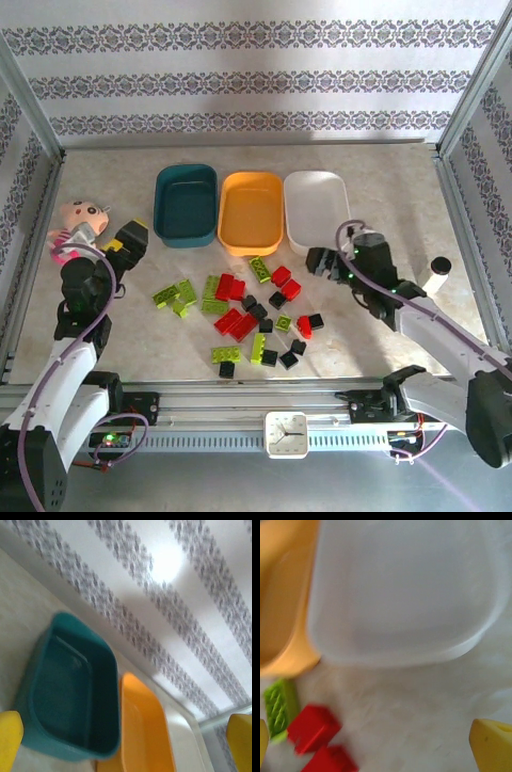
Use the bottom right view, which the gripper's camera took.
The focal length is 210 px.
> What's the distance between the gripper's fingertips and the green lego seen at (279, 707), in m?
I estimate 0.183 metres.
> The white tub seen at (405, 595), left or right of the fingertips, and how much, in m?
Estimate: 0.042 metres to the right.
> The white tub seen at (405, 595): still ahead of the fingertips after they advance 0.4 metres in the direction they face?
no
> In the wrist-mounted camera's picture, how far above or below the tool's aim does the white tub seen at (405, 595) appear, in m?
Looks like 0.025 metres up.
